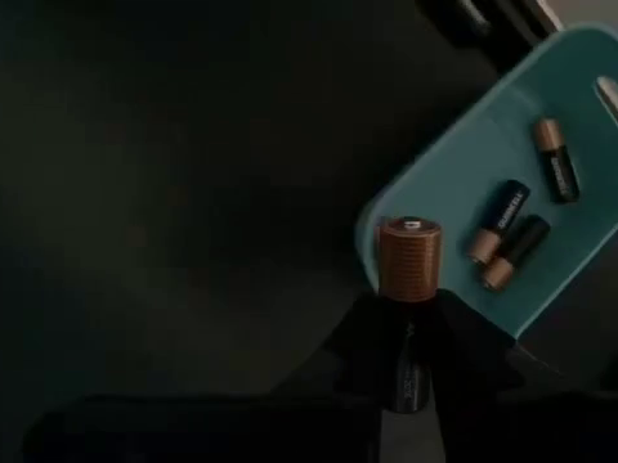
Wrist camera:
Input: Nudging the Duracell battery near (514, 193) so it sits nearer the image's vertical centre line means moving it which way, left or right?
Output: left
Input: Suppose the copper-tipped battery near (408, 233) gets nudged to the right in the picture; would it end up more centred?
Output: no
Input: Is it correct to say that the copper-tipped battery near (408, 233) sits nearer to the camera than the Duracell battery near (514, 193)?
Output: yes
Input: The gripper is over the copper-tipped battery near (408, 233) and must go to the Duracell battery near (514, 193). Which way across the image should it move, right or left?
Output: right
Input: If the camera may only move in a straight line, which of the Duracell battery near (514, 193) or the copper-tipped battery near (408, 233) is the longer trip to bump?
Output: the Duracell battery
